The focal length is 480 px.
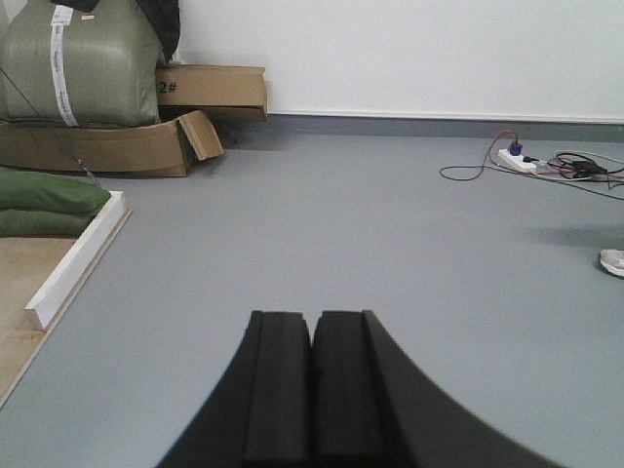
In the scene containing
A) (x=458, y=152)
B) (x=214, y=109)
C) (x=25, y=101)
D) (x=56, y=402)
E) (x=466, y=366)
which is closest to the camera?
(x=56, y=402)

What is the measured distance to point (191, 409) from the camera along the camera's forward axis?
114.6 cm

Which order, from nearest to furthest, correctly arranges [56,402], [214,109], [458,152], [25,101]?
1. [56,402]
2. [25,101]
3. [214,109]
4. [458,152]

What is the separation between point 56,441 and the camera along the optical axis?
1070 millimetres

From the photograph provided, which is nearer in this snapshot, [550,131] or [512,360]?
[512,360]

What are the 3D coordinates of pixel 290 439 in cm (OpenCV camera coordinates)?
(-0.4, 4.0, 8.7)

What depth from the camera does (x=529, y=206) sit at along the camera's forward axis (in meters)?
2.00

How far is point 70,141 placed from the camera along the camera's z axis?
2.04 metres

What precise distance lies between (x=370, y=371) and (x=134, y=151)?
211.4cm

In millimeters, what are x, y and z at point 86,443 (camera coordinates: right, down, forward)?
(-496, 497, 1067)

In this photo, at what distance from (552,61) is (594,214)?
0.87 m

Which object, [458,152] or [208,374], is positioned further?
[458,152]

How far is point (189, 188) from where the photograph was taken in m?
2.08

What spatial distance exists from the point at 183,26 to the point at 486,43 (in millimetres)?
1463

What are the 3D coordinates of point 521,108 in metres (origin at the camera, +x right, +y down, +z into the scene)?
(1.079, -0.560, 2.525)

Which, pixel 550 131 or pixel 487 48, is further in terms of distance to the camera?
pixel 550 131

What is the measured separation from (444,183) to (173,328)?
1.34 m

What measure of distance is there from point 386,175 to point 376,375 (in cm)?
214.4

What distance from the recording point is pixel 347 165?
230.4 centimetres

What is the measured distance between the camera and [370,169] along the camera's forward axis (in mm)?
2278

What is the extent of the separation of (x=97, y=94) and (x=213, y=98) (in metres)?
0.50

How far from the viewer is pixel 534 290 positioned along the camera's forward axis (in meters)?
1.55

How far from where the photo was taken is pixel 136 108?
6.465 feet
